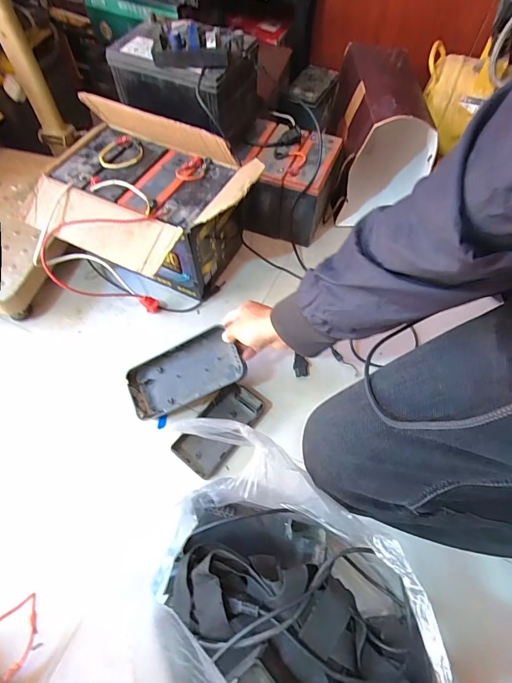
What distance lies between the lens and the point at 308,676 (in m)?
0.41

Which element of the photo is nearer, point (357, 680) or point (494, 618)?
point (357, 680)

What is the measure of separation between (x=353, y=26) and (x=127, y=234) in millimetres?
886

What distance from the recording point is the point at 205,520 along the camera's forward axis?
518 mm

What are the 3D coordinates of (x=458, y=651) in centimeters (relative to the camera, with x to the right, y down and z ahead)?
(28.3, 43.4, 53.2)

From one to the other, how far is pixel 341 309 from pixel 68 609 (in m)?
0.58

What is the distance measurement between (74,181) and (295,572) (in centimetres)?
71.8

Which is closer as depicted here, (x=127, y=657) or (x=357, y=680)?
(x=357, y=680)

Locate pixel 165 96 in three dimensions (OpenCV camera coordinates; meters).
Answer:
(-0.172, -0.466, 0.723)

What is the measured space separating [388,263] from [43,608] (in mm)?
658

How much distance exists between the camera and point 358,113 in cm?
78.5

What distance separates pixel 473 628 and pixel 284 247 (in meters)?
0.75

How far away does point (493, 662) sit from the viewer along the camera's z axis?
52.4 cm

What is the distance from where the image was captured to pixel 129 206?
677 mm

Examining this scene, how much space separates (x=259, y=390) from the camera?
0.72m

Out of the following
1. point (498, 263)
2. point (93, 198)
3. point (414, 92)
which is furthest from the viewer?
point (414, 92)

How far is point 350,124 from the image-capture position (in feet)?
2.65

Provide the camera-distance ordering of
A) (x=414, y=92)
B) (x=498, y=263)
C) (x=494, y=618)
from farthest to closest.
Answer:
(x=414, y=92), (x=494, y=618), (x=498, y=263)

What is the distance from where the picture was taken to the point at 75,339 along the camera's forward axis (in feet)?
2.52

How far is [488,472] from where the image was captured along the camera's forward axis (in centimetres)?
33.4

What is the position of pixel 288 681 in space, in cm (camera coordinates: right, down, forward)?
(3.4, 35.5, 39.7)

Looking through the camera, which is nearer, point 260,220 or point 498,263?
point 498,263

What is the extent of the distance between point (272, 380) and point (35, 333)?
0.49 meters
